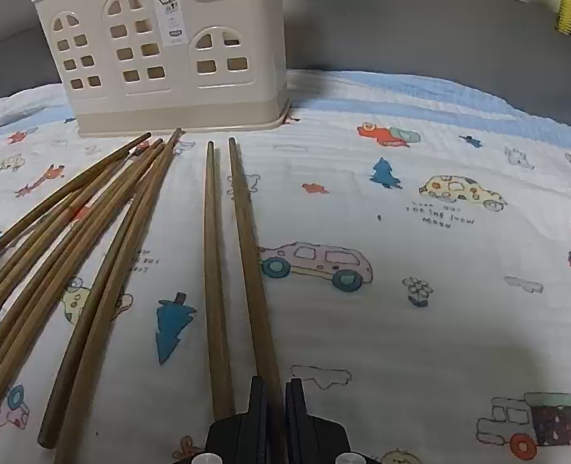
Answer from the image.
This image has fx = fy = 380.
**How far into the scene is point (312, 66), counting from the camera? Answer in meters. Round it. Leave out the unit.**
0.36

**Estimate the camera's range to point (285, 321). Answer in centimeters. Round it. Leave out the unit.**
15

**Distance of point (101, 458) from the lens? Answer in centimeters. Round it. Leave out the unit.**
11

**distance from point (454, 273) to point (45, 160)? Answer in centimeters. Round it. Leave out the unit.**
32

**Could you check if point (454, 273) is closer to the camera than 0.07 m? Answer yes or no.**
No.

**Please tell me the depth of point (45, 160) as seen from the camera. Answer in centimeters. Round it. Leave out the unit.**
29

